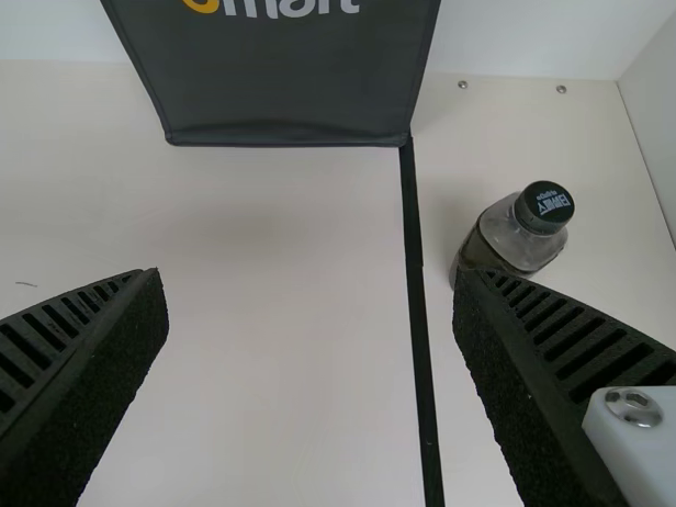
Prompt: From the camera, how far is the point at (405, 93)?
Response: 46.7 centimetres

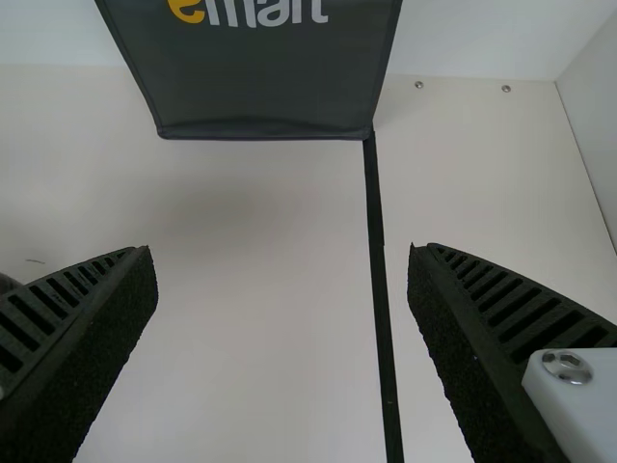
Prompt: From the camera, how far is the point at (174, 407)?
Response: 38.6 centimetres

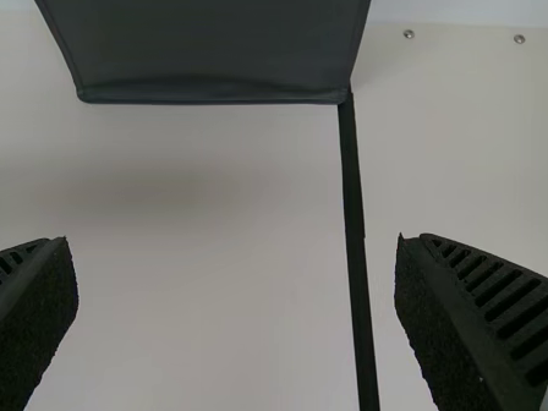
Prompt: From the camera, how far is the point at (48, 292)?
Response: 10.1 centimetres

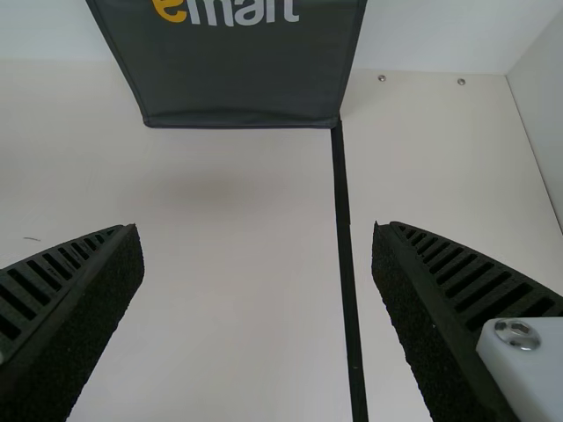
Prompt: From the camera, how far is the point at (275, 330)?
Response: 41.2 centimetres

